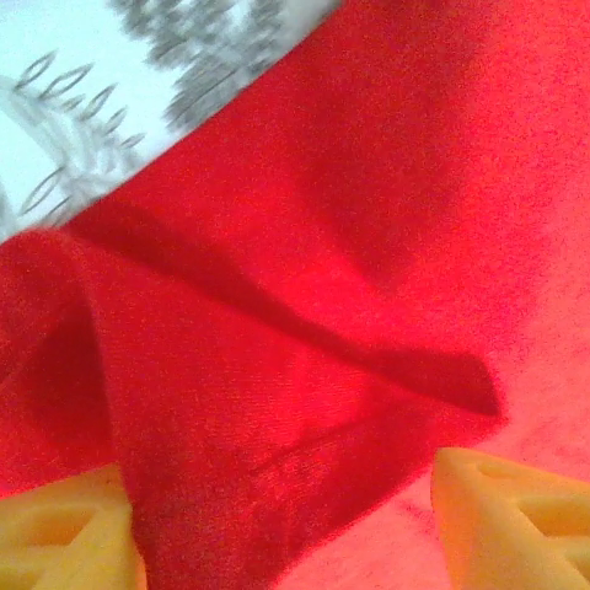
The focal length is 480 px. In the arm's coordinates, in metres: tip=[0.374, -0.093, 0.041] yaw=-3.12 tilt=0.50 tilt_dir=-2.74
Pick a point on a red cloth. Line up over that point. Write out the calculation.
Red cloth: at (424, 228)
Going straight down, the gripper lands at: (264, 421)
Gap right in the picture ~ 0.046 m
Gap up in the picture ~ 0.041 m
Picture right, in the arm's axes = (cos(yaw), sin(yaw)) = (cos(-3.12), sin(-3.12)) = (-1.000, -0.022)
Picture up, in the arm's axes = (-sin(yaw), cos(yaw)) = (0.022, -1.000)
Move = gap right * picture right + gap up * picture up = 0.046 * (-1.000, -0.022) + 0.041 * (0.022, -1.000) = (-0.045, -0.042) m
Goal = tip + move = (0.374, -0.093) + (-0.045, -0.042) = (0.329, -0.135) m
Distance to move = sqrt((-0.045)**2 + (-0.042)**2) = 0.062 m
Lined up already (within 0.02 m)? 0.062 >= 0.02, so no
